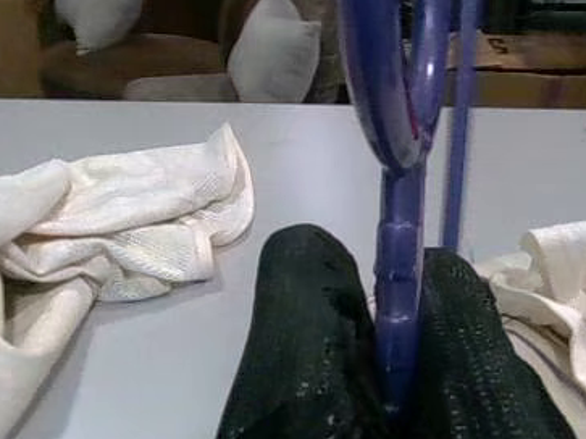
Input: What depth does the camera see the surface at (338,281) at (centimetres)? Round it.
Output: 8
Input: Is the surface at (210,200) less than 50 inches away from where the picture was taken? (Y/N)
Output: Y
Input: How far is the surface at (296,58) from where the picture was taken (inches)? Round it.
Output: 50
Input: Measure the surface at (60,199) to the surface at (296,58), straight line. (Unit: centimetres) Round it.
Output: 88
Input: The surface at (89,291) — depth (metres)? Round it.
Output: 0.38
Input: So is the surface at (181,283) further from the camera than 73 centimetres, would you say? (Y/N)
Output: N
